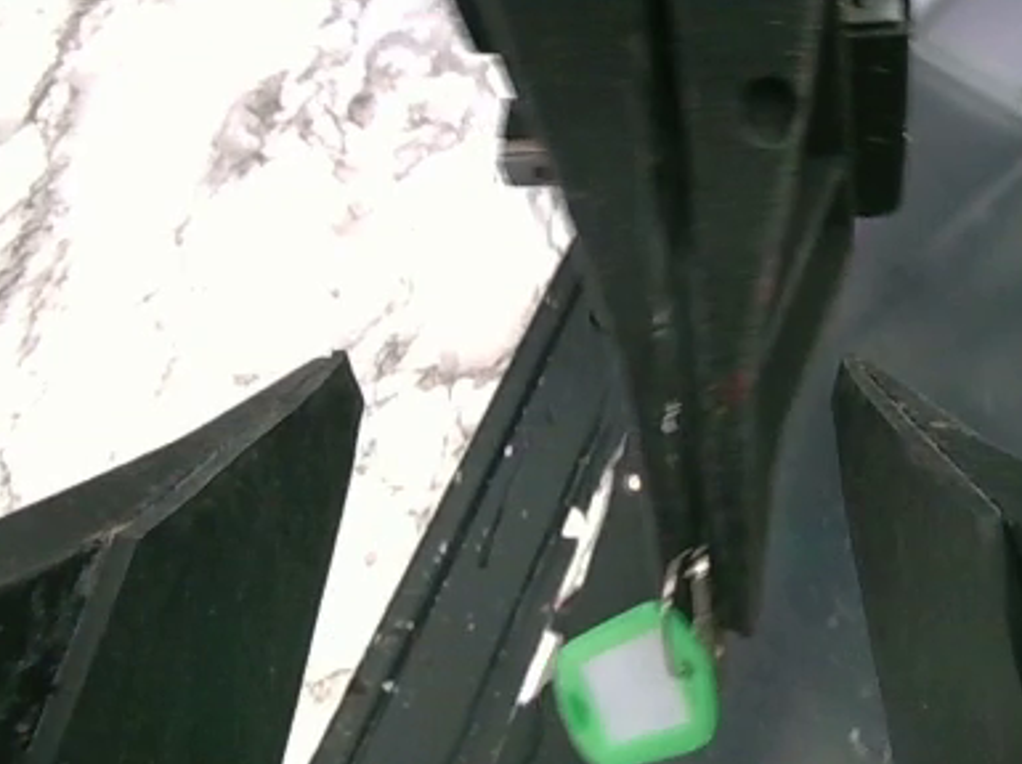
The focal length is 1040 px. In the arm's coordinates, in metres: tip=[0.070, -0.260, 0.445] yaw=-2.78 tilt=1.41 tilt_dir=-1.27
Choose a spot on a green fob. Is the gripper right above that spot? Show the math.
Green fob: at (635, 680)
Going straight down, the gripper lands at: (324, 715)
Offset right in the image ≈ 0.017 m
Offset up in the image ≈ -0.035 m (measured parallel to the ground, though from here the point appears above the landing spot)
Image right, in the arm's axes = (cos(yaw), sin(yaw)) = (cos(-2.78), sin(-2.78)) = (-0.935, -0.354)
Image up, in the arm's axes = (-sin(yaw), cos(yaw)) = (0.354, -0.935)
Move = offset right · image right + offset up · image up = 0.017 · (-0.935, -0.354) + (-0.035) · (0.354, -0.935) = (-0.028, 0.027) m
New position = tip + move = (0.070, -0.260) + (-0.028, 0.027) = (0.042, -0.233) m
Length of the move = √((-0.028)² + 0.027²) = 0.039 m
Lined up (within 0.02 m)? 0.039 ≥ 0.02, so no
